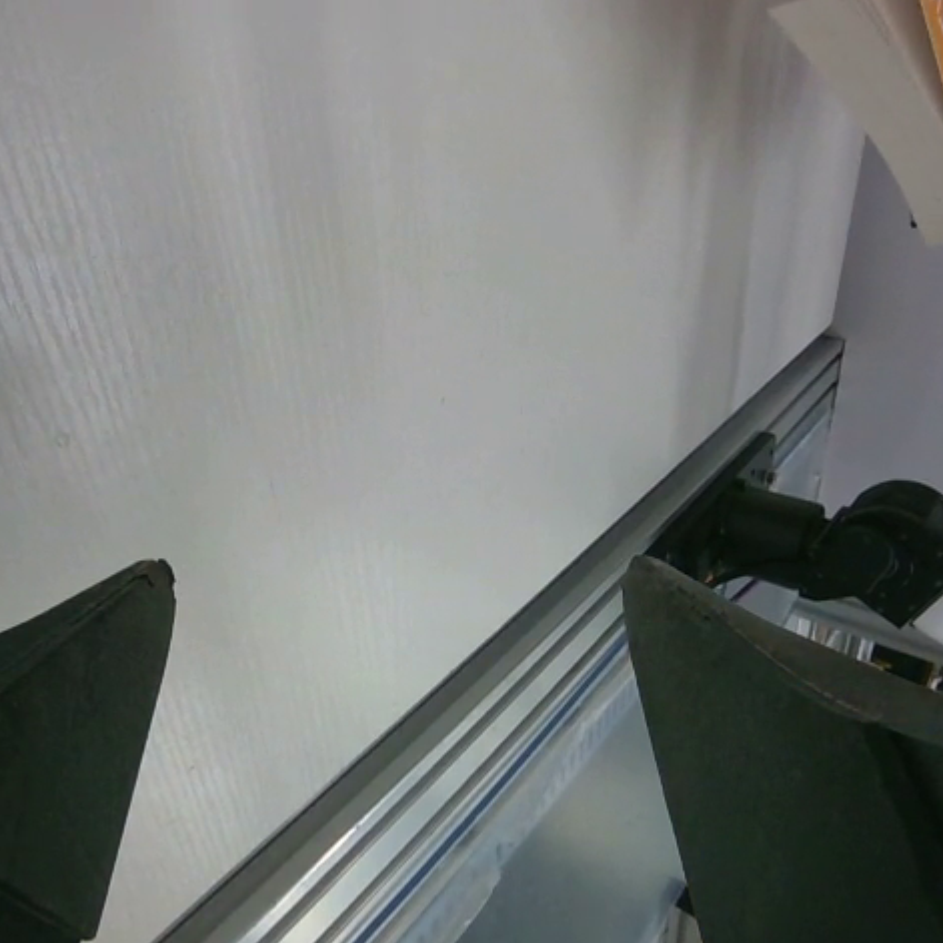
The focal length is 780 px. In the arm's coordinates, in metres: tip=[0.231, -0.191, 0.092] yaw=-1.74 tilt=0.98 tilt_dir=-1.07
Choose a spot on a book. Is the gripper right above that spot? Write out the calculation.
Book: at (925, 69)
Going straight down, the gripper lands at: (157, 489)
Offset right in the picture: about 0.222 m
Offset up in the picture: about 0.110 m
Picture right, in the arm's axes = (cos(yaw), sin(yaw)) = (cos(-1.74), sin(-1.74)) = (-0.168, -0.986)
Picture up, in the arm's axes = (-sin(yaw), cos(yaw)) = (0.986, -0.168)
Move = offset right * picture right + offset up * picture up = 0.222 * (-0.168, -0.986) + 0.110 * (0.986, -0.168) = (0.071, -0.237) m
Goal = tip + move = (0.231, -0.191) + (0.071, -0.237) = (0.302, -0.428) m
Length of the move = sqrt(0.071^2 + (-0.237)^2) = 0.247 m
Lined up (within 0.02 m)? 0.247 >= 0.02, so no
